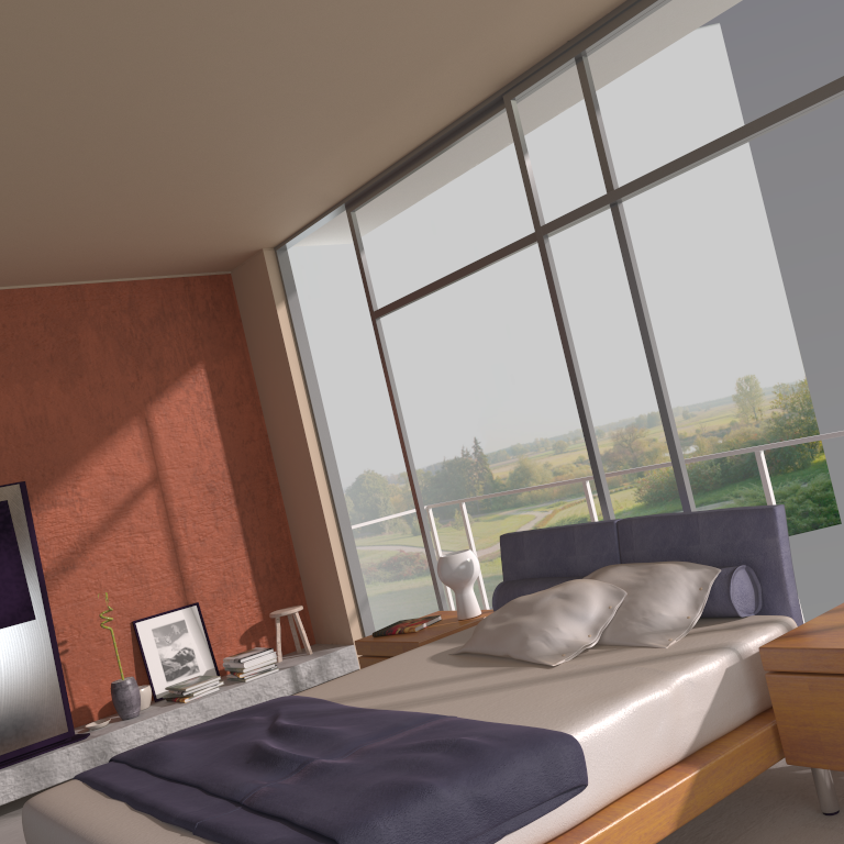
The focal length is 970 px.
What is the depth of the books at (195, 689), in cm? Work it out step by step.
Edge pixels: (159, 697), (221, 679)
True size ~ 42.0 cm
Apparent size = sqrt((221 - 159)**2 + (697 - 679)**2) = 65 px
Distance from the camera = focal length * true size / apparent size = 970 * 42.0 / 65 = 626.8 cm
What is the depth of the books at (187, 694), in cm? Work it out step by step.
Edge pixels: (159, 697), (220, 687)
True size ~ 40.3 cm
Apparent size = sqrt((220 - 159)**2 + (697 - 687)**2) = 62 px
Distance from the camera = focal length * true size / apparent size = 970 * 40.3 / 62 = 630.5 cm
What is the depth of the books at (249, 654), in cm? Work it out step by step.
Edge pixels: (224, 658), (276, 653)
True size ~ 35.2 cm
Apparent size = sqrt((276 - 224)**2 + (658 - 653)**2) = 52 px
Distance from the camera = focal length * true size / apparent size = 970 * 35.2 / 52 = 656.6 cm
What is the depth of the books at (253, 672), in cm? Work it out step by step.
Edge pixels: (227, 676), (277, 667)
True size ~ 34.5 cm
Apparent size = sqrt((277 - 227)**2 + (676 - 667)**2) = 51 px
Distance from the camera = focal length * true size / apparent size = 970 * 34.5 / 51 = 656.2 cm
